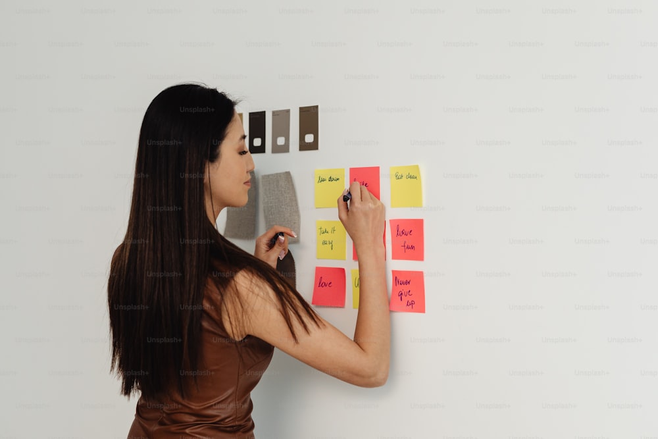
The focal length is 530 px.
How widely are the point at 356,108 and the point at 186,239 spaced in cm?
54

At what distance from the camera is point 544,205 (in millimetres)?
1125

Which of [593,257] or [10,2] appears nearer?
[593,257]

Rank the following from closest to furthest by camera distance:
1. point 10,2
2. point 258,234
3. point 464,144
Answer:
point 464,144 < point 258,234 < point 10,2

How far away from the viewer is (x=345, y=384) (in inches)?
50.7

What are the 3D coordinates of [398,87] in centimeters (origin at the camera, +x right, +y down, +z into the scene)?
(17, -32, 127)

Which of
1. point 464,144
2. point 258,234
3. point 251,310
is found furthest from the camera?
point 258,234

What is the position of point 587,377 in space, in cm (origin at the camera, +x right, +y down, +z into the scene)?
(53, 32, 108)

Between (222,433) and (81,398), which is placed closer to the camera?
(222,433)

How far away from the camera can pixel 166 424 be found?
1.07 metres

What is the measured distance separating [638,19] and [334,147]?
71 cm

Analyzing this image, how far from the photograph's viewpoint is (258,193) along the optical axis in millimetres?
1434

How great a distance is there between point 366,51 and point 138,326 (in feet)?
2.72

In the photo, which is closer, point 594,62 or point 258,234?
point 594,62

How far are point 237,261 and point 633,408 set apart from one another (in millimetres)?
838

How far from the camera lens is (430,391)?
1202mm

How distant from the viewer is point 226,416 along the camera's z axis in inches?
41.8

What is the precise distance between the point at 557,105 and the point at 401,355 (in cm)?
66

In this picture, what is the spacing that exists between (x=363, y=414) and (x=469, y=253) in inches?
18.3

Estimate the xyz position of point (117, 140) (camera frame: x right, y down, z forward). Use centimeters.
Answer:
(-65, -24, 162)

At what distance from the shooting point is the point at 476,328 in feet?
3.83

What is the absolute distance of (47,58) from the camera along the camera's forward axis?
170 centimetres

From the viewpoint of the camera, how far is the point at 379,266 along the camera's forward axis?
1.19m
